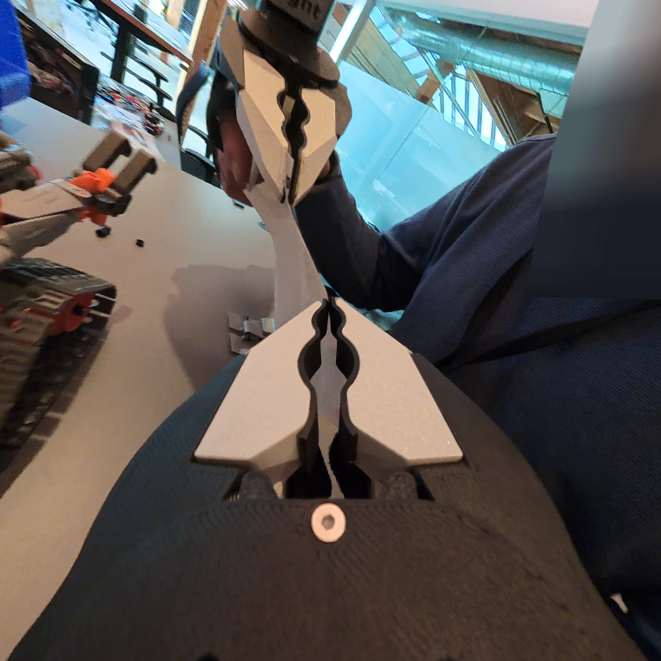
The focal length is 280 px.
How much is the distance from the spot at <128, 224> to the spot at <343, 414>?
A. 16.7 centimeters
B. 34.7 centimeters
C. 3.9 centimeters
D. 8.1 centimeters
B
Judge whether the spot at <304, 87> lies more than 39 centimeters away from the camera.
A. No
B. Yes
A
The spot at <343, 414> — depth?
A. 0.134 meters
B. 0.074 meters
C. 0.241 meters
B
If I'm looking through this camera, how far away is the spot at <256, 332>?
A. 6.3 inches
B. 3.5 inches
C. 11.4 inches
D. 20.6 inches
C
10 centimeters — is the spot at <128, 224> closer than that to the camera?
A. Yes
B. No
B
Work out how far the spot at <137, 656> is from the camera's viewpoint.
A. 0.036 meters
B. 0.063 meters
A
